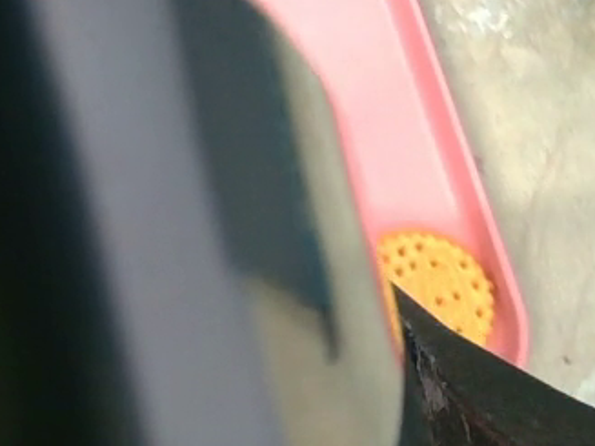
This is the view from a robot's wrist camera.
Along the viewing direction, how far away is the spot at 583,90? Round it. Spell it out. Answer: Twenty-seven centimetres.
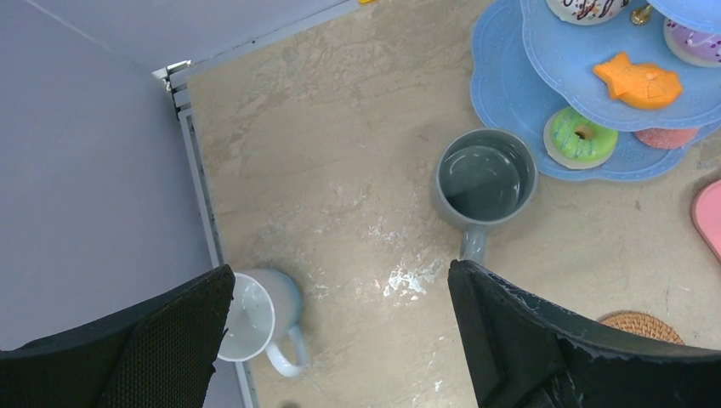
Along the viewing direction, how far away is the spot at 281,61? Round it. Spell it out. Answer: Forty-eight centimetres.
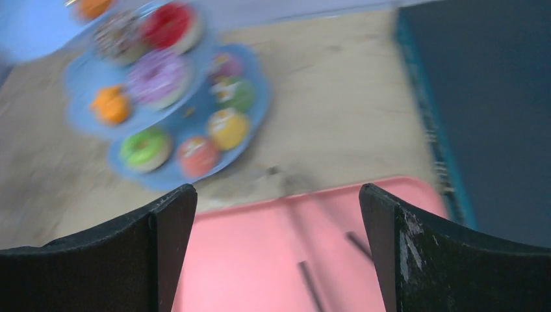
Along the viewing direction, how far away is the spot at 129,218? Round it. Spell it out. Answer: Nine centimetres.
